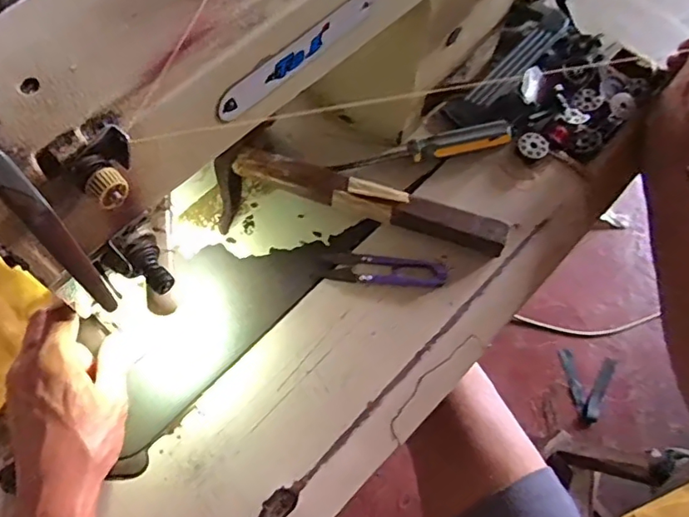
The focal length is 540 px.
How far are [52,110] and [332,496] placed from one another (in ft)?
0.983

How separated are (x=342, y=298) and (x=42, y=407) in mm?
218

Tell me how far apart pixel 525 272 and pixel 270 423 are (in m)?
0.240

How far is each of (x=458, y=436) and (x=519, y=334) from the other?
2.575 feet

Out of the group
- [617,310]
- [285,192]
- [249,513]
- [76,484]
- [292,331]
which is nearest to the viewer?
[76,484]

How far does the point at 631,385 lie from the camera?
1220 mm

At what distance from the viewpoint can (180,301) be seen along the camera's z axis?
39.8 centimetres

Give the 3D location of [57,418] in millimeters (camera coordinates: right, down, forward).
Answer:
(-166, 92, 290)

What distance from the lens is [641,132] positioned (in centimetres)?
48.5

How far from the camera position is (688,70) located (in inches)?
18.18

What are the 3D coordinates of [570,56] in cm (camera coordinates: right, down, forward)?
(20.2, -18.1, 52.4)

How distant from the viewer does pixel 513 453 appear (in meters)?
0.555

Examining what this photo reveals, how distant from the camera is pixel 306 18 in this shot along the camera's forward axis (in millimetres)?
265

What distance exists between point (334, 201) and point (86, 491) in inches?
10.59

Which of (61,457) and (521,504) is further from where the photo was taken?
(521,504)

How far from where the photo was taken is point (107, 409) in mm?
316

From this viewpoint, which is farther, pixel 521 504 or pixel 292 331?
pixel 521 504

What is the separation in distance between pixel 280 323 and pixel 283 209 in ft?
0.331

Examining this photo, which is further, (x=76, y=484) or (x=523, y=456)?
(x=523, y=456)

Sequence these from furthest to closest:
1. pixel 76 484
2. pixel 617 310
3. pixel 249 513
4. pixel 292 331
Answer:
pixel 617 310, pixel 292 331, pixel 249 513, pixel 76 484

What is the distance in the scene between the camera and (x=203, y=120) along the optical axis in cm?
25.4

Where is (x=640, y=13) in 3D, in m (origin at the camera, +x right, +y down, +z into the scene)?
(0.269, -0.222, 0.540)

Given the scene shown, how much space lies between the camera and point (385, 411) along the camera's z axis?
0.385 m
